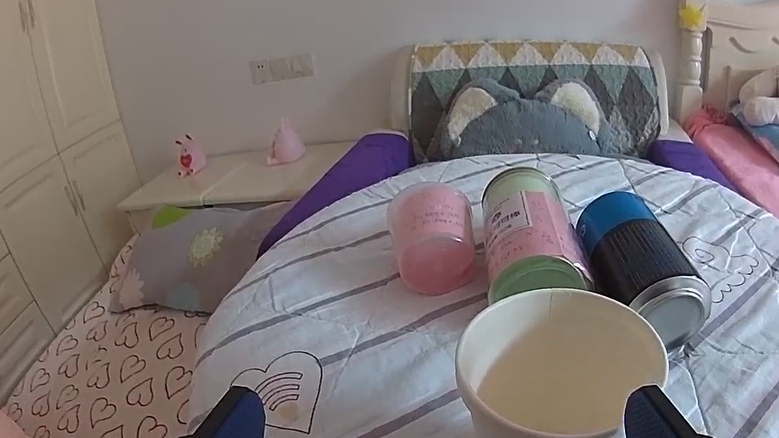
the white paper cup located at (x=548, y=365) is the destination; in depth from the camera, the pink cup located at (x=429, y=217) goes closer
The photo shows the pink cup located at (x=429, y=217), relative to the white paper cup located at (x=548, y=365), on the left.
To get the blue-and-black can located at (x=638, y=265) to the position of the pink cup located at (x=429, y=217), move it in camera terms 12.5 centimeters left, 3.4 centimeters up and 7.0 centimeters forward.
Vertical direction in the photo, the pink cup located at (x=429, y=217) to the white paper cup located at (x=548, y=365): down.
